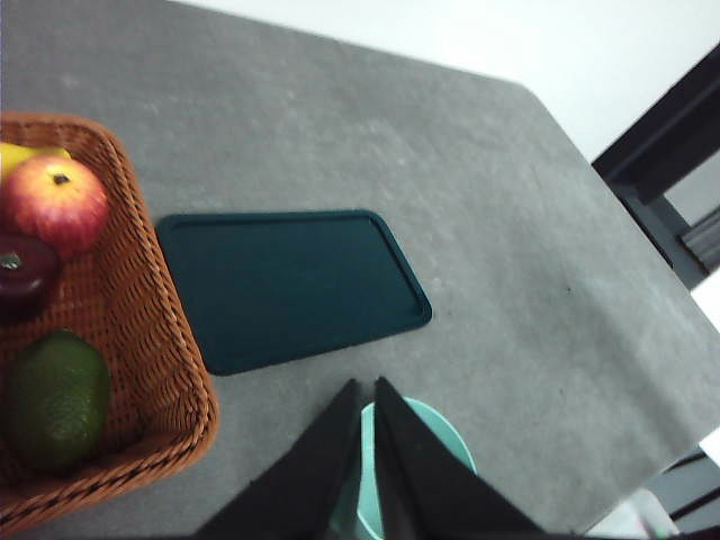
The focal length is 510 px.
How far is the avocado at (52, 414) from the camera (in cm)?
30.0
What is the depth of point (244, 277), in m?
0.47
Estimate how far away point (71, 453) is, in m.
0.29
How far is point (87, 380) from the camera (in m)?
0.31
